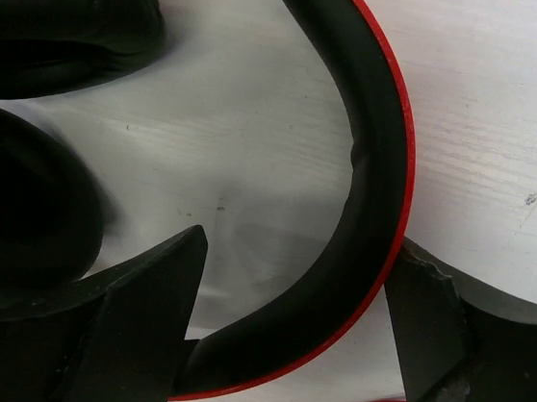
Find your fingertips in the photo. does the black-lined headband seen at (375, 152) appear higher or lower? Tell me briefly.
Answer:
In the photo, the black-lined headband seen at (375, 152) appears higher than the fingertips.
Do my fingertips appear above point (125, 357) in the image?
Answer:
Yes.
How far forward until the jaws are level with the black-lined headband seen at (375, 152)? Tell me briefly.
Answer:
The axial distance from the jaws to the black-lined headband seen at (375, 152) is 0.7 centimeters.
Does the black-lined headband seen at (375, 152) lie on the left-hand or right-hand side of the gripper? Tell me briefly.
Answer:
Relative to the end effector, the black-lined headband seen at (375, 152) falls on the right.
